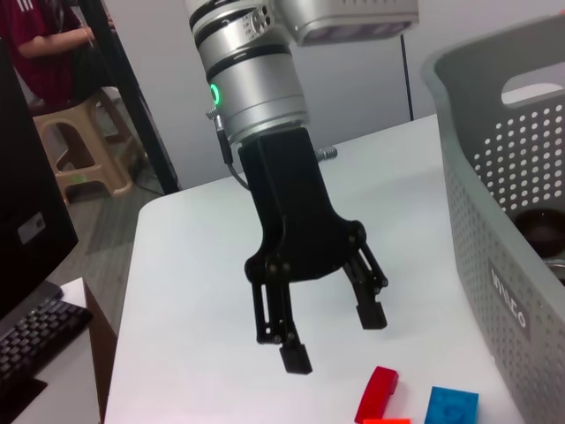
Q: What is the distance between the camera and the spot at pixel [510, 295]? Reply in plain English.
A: Estimated at 12.0 inches.
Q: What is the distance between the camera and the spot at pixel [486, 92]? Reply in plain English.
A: Estimated at 16.5 inches.
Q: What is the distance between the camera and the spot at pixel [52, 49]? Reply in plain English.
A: Estimated at 79.1 inches.
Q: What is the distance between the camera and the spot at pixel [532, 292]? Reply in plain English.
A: Estimated at 10.6 inches.
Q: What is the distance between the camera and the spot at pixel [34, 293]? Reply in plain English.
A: Estimated at 36.2 inches.
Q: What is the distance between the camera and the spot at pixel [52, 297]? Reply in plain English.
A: Estimated at 36.4 inches.
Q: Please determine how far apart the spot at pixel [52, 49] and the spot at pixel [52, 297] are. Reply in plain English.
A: About 55.3 inches, straight-line.
